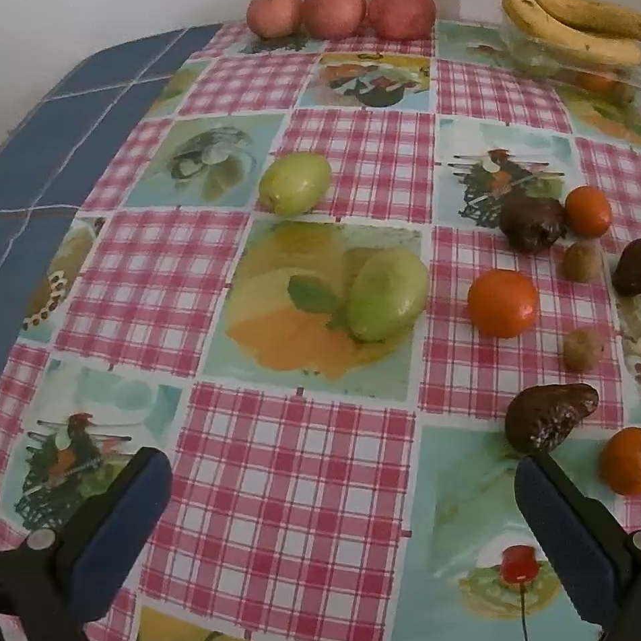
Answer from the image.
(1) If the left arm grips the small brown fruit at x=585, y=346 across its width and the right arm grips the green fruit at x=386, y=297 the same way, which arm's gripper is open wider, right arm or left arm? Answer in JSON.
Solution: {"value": "right arm"}
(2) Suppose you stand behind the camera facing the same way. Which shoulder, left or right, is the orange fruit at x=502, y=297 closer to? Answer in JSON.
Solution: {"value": "right"}
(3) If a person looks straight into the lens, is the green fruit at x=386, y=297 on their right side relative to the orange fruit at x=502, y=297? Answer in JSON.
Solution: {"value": "yes"}
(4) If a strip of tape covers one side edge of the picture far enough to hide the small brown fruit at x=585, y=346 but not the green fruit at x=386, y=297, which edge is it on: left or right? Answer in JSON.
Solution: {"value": "right"}
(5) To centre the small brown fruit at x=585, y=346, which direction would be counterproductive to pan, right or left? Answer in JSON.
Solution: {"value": "left"}
